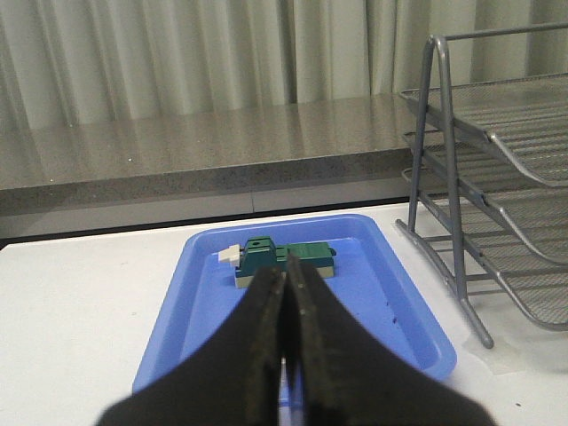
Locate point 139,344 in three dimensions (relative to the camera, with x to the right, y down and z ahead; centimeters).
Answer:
(-15.1, 15.8, 45.7)

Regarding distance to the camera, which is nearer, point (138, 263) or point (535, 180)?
point (535, 180)

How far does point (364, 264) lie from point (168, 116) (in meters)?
0.86

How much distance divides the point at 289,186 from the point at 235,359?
66.3cm

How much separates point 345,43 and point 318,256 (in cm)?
82.7

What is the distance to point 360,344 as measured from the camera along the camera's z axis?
78mm

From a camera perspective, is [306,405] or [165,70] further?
[165,70]

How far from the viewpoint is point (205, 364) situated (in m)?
0.07

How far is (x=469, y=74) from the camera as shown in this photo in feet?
4.01

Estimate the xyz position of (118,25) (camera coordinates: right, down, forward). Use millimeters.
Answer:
(-438, -442, 1156)

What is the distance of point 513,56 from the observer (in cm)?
122.8

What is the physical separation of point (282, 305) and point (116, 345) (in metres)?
0.42

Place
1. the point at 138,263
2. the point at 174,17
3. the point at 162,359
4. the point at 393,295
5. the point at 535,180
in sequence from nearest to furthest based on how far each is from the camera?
1. the point at 535,180
2. the point at 162,359
3. the point at 393,295
4. the point at 138,263
5. the point at 174,17

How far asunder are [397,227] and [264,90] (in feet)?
2.39

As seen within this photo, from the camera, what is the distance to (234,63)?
118.9 centimetres

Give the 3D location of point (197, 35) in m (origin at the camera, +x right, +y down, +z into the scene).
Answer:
(-0.239, -0.432, 1.200)

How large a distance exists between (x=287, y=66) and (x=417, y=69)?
0.37 m

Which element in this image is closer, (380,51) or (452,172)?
(452,172)

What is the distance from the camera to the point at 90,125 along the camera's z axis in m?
1.22

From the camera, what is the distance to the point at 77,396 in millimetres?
398

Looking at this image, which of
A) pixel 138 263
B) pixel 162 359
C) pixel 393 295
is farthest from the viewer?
pixel 138 263

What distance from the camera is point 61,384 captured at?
41.4 centimetres

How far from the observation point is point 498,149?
0.36m
